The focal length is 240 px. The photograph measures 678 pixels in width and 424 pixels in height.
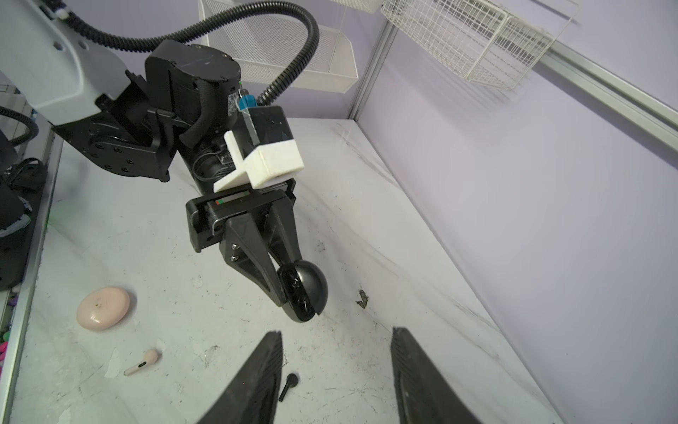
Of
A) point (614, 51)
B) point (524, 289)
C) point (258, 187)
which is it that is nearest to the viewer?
point (258, 187)

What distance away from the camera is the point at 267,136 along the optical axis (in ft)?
0.514

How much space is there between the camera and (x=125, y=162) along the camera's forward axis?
226 mm

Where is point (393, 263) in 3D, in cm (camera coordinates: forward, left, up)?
(51.8, -12.8, -11.4)

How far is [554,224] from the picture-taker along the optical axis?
42.7cm

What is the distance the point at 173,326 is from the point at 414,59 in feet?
2.448

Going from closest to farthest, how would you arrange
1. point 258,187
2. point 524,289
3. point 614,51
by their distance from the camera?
point 258,187 → point 614,51 → point 524,289

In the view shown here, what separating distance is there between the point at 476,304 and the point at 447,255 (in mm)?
112

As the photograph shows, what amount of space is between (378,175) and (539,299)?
437mm

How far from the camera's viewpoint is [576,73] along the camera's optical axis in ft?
1.196

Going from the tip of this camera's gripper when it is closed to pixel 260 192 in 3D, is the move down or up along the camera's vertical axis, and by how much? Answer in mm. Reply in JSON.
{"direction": "up", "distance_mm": 64}

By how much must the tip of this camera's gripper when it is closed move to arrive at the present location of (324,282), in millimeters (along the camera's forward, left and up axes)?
(109, 10, -9)

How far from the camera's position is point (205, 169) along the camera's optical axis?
22.9 cm

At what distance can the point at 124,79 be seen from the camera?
21.8 cm

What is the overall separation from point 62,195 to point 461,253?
0.784 metres

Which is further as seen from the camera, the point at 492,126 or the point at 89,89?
the point at 492,126

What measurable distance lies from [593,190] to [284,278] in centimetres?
49.5

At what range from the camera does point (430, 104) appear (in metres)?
0.613

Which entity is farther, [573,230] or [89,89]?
[573,230]

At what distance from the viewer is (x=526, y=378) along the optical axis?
1.508 feet

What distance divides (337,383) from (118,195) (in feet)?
1.505

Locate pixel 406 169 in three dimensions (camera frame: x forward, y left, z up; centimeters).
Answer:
(70.1, -21.3, 10.4)

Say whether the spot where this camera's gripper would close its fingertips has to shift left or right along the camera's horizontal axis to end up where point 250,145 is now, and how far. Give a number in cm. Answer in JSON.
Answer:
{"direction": "left", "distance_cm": 5.6}

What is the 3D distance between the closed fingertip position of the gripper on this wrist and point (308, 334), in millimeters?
315

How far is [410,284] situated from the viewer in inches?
19.63

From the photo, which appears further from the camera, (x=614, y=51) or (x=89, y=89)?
(x=614, y=51)

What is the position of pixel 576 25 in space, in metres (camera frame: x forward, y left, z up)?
(0.368, -0.377, 0.264)
